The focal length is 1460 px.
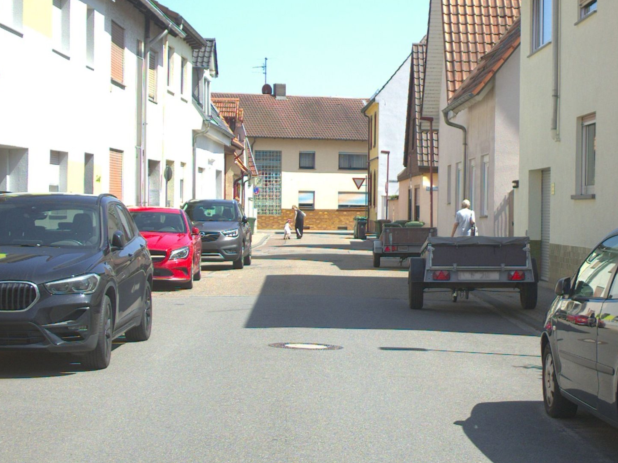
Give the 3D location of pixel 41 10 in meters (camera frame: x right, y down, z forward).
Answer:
(-4.43, -3.64, 24.36)

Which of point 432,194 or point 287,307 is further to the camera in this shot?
point 432,194

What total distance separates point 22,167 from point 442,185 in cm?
3071

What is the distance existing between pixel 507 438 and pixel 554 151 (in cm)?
1788

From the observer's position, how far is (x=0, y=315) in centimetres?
1265

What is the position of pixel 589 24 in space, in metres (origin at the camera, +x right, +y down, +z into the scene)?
(4.55, -3.33, 23.64)

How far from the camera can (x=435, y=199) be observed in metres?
53.6

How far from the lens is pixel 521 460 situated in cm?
892

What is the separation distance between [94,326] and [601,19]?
1238 cm

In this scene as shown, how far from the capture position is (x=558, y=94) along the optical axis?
87.5 ft

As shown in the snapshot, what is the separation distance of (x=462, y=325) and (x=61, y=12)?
10691mm

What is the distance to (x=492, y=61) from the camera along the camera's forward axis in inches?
1439

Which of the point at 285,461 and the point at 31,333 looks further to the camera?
the point at 31,333

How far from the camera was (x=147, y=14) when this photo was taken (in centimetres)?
3592

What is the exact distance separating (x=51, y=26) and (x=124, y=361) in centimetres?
1234

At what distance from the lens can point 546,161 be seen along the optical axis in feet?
91.7

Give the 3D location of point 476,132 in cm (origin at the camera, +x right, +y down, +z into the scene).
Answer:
(456, -269, 3980)

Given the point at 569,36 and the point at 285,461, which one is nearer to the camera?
the point at 285,461

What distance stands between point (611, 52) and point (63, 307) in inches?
465

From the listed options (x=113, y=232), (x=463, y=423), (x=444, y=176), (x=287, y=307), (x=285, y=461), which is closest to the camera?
(x=285, y=461)

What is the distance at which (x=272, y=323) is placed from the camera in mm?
18254

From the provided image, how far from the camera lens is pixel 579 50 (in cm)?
2462

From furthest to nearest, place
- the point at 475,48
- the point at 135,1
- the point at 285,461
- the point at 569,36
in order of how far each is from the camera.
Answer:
the point at 475,48
the point at 135,1
the point at 569,36
the point at 285,461
